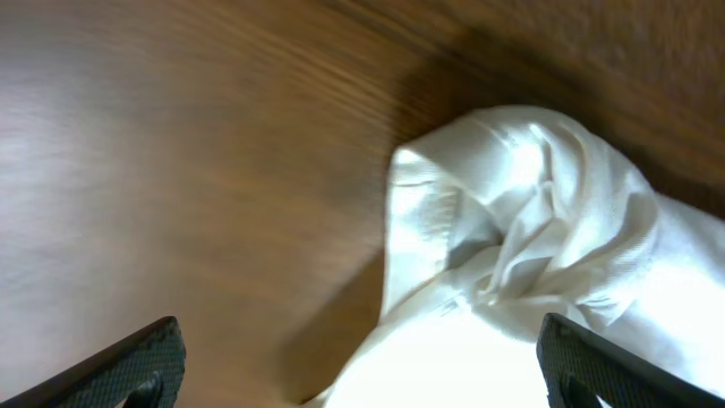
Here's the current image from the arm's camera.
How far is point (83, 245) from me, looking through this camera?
That's 134 millimeters.
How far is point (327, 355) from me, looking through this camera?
That's 172 millimeters.
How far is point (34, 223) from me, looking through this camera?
That's 128 millimeters.
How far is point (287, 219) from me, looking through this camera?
That's 134 millimeters.
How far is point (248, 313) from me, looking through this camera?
That's 155 millimeters.
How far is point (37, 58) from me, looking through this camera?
That's 102 millimeters.
